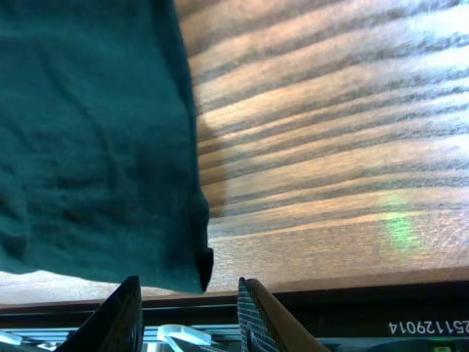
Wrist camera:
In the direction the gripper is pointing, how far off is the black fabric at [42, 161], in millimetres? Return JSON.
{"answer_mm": 33}
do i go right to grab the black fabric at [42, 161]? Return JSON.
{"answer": false}
